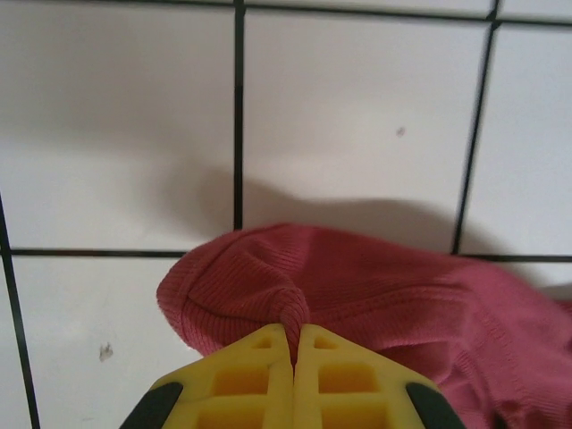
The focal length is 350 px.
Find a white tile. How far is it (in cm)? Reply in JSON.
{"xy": [358, 106], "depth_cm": 14.3}
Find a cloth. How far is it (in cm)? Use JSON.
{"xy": [451, 317], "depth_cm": 14.1}
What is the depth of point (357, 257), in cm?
15.1
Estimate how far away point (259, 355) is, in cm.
7.5
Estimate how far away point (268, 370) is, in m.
0.070
